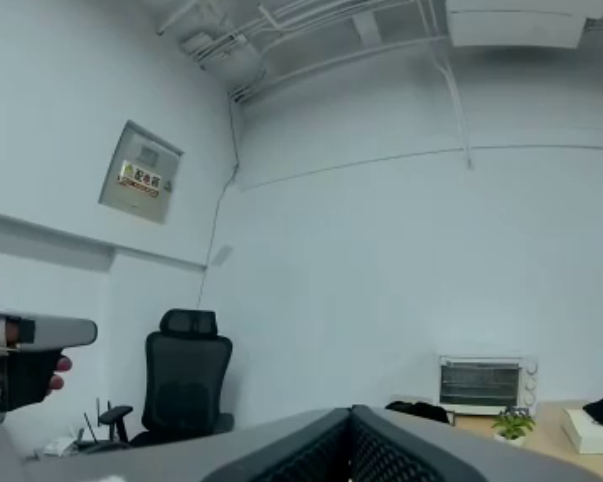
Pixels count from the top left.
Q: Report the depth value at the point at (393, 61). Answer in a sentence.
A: Relative to the camera, the point at (393, 61) sits at a depth of 1.69 meters.
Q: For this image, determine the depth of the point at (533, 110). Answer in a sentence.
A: The range from the camera to the point at (533, 110) is 1.10 meters.
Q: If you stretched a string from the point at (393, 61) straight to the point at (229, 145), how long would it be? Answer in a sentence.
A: The distance of the point at (393, 61) from the point at (229, 145) is about 1.43 meters.
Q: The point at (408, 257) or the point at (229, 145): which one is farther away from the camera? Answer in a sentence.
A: Of the point at (408, 257) and the point at (229, 145), the more remote from the camera is the point at (229, 145).
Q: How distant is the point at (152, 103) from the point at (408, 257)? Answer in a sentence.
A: Between the point at (408, 257) and the point at (152, 103), the distance is 1.89 meters.
